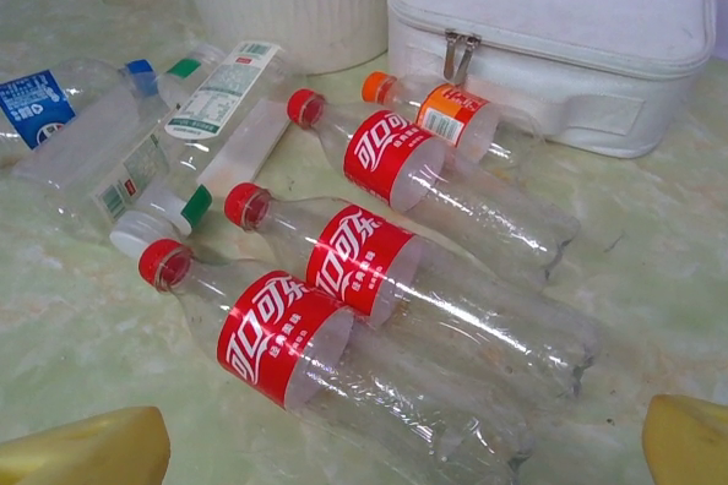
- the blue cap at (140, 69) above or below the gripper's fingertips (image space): above
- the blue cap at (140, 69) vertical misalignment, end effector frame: up 3.4 cm
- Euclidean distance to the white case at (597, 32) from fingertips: 35.8 cm
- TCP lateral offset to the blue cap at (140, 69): left 22.0 cm
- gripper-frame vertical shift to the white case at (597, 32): up 6.4 cm
